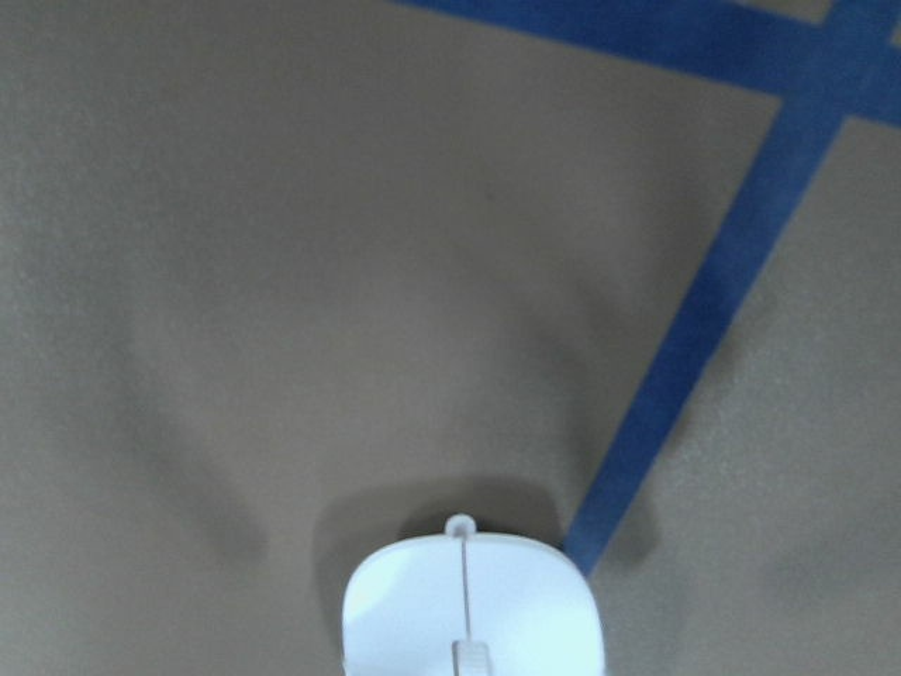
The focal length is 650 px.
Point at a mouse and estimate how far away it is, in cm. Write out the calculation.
Location: (458, 602)
Opposite edges: (345, 595), (591, 595)
Size in the image = 591 - 345 = 246 px
Actual size ≈ 5.0 cm
Depth = focal length × actual size / size in the image = 650 × 5.0 / 246 = 13.2 cm
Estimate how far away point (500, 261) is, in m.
0.108
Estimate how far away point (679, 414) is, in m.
0.125
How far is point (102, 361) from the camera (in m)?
0.121
